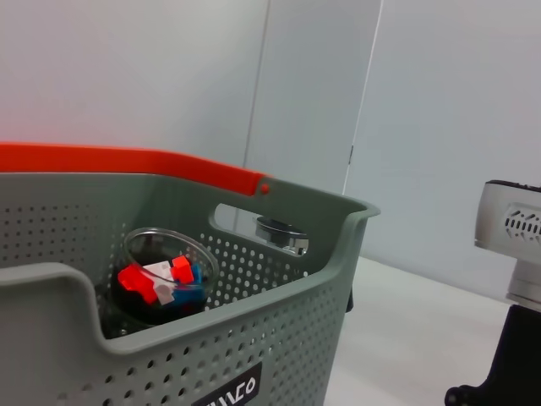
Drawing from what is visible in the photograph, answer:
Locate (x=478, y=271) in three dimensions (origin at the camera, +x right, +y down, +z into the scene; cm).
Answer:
(36.4, 11.2, 88.8)

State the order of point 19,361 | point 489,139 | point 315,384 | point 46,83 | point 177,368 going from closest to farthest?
point 19,361 < point 177,368 < point 315,384 < point 46,83 < point 489,139

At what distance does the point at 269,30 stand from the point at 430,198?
44.8 cm

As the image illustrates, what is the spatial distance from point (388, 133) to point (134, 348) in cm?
83.2

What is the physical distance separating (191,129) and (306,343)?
32.5 centimetres

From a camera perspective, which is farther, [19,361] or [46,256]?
[46,256]

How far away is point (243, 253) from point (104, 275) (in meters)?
0.136

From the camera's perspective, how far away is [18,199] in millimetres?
415

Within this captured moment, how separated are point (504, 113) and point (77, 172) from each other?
0.687 meters

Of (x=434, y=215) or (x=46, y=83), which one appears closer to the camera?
(x=46, y=83)

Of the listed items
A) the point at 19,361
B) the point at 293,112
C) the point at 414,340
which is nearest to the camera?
the point at 19,361

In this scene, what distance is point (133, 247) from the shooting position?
1.301ft

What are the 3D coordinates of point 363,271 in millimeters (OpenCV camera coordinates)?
(171, 112, 891)

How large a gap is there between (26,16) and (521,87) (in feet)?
2.394

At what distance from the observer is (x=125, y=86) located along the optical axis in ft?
1.628

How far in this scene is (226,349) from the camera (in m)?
0.258

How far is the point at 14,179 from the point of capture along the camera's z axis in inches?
16.11

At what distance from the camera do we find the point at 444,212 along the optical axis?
913mm

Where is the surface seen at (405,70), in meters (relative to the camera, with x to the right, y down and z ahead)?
(0.252, -0.244, 0.930)

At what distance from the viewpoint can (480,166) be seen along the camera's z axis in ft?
2.859

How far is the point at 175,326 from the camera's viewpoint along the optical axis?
22.1cm

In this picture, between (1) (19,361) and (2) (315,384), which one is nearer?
(1) (19,361)

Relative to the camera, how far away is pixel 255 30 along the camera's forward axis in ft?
2.082
